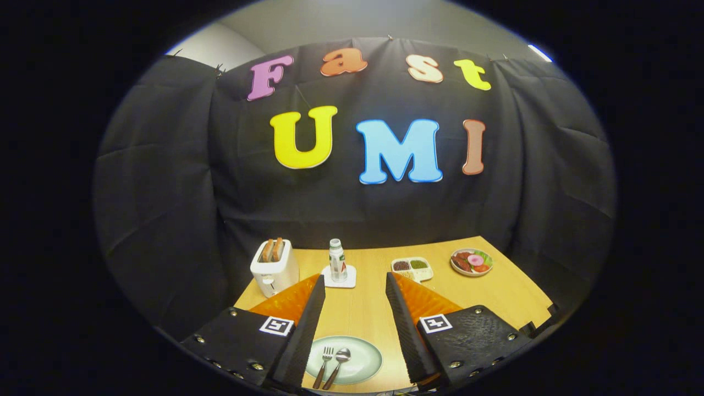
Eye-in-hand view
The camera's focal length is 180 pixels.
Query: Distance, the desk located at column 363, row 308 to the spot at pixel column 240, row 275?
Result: I'd say 865 millimeters.
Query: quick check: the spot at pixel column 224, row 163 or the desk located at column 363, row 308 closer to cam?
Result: The desk located at column 363, row 308 is nearer.
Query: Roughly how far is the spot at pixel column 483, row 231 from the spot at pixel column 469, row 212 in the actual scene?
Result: Straight line: 202 millimeters.
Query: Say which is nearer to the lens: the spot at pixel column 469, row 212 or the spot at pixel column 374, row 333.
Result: The spot at pixel column 374, row 333 is closer.
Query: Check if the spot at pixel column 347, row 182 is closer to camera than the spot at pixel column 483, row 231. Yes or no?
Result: Yes
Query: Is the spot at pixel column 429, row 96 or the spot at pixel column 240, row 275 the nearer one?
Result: The spot at pixel column 429, row 96 is in front.
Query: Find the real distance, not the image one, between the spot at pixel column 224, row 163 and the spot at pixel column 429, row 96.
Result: It comes to 1010 millimeters.
